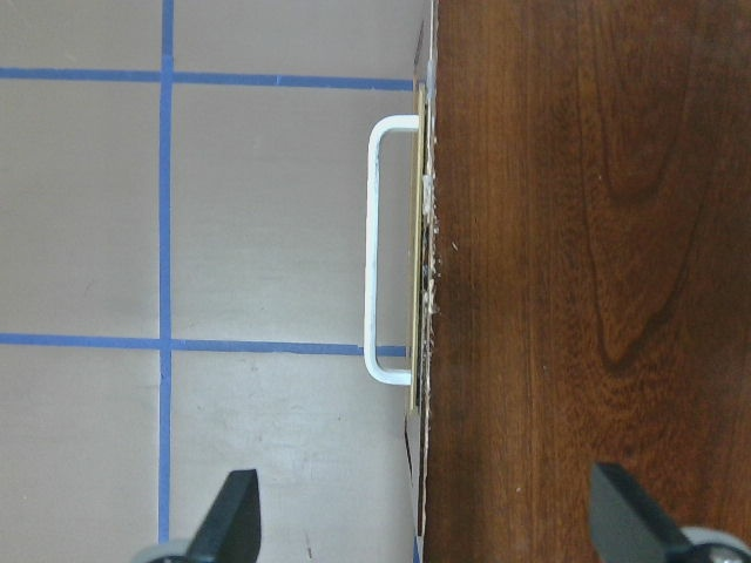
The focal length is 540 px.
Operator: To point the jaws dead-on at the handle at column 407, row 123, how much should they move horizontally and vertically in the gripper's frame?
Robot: 0.4 centimeters right, 13.5 centimeters up.
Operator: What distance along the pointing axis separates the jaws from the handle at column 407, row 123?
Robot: 19.1 centimeters.
